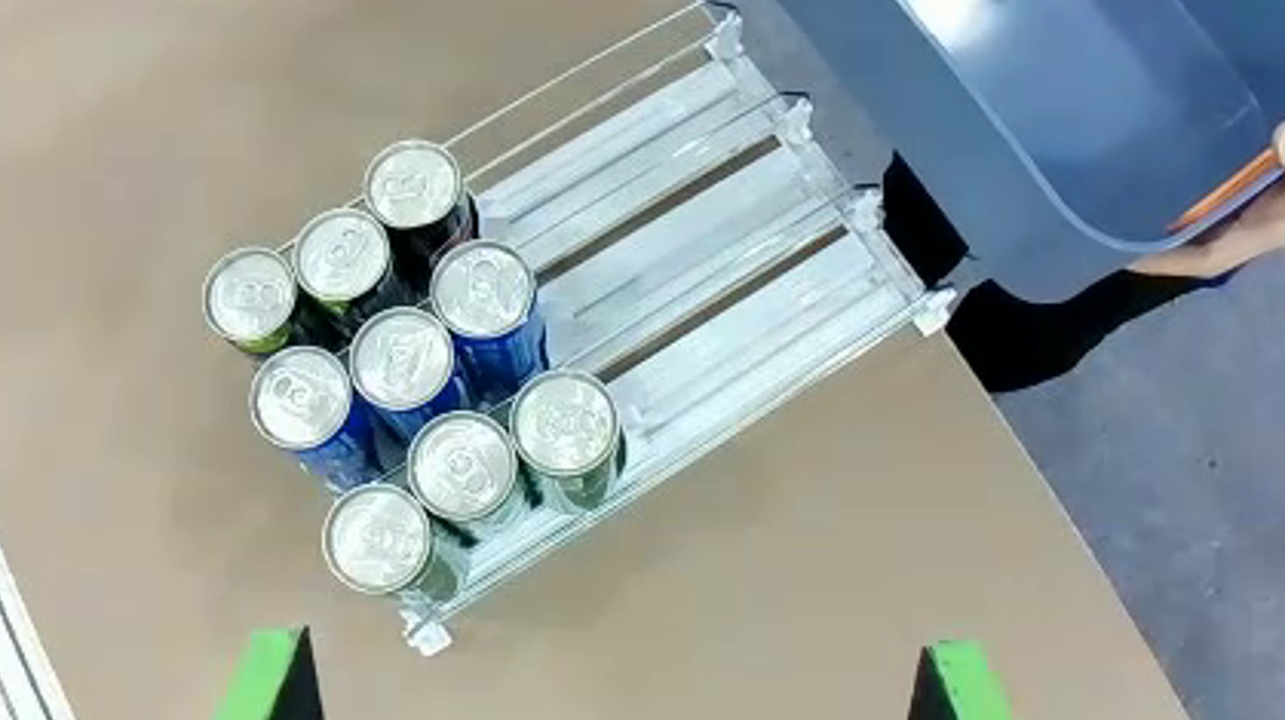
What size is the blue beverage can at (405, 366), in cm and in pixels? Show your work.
Real size ≈ 5.7 cm
Opposite edges: (374, 316), (435, 415)
Size in pixels = √((435 − 374)² + (415 − 316)²) = 116 px
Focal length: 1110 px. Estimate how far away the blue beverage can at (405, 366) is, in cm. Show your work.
Distance = focal length × real size ÷ size in pixels = 1110 × 5.7 ÷ 116 = 54.5 cm
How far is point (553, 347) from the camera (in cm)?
67.2
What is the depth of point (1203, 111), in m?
0.461
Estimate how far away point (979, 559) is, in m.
0.635
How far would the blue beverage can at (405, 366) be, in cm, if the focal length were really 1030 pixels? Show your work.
Distance = focal length × real size ÷ size in pixels = 1030 × 5.7 ÷ 116 = 50.6 cm
